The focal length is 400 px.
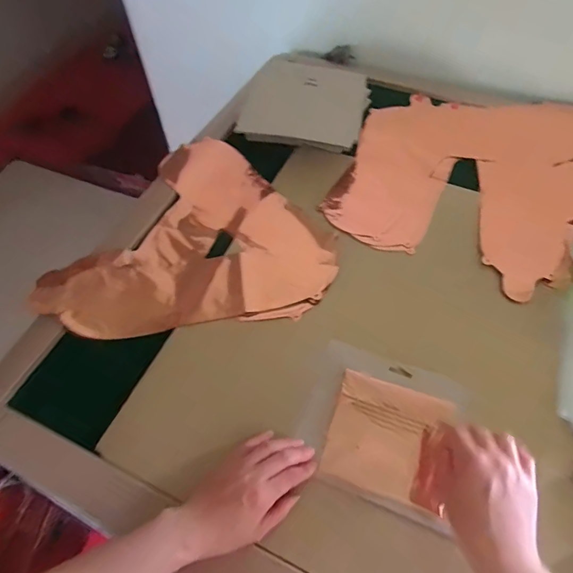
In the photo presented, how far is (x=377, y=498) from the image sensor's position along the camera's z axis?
0.458 meters

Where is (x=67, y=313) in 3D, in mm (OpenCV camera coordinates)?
(-298, 37, 549)

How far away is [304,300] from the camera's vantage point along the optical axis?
1.823 ft

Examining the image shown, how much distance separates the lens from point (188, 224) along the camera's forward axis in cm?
64.9

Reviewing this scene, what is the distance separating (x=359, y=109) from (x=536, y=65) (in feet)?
1.178

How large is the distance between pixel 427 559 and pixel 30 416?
49.4 centimetres

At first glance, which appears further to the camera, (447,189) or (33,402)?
(447,189)

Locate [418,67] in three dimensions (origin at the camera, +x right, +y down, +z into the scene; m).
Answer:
(0.273, -0.456, 0.838)

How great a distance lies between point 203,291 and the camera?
0.583 m

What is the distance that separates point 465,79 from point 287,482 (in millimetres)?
821

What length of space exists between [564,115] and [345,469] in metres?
0.763

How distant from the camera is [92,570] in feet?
1.194

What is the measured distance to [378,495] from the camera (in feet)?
1.503

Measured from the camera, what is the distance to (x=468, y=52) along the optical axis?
0.784m

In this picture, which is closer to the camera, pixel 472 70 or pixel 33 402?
pixel 33 402

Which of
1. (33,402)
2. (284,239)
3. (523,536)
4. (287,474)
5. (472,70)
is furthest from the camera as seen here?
(472,70)

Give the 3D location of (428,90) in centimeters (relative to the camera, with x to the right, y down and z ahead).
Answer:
(30.0, -41.4, 85.2)

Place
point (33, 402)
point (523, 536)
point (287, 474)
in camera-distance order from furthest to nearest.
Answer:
point (33, 402) > point (287, 474) > point (523, 536)

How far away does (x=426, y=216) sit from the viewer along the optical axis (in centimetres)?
64.4

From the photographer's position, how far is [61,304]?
1.811 feet

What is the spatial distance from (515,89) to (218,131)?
23.41 inches

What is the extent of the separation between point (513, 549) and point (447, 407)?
0.490ft

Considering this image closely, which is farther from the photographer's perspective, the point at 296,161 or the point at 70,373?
the point at 296,161
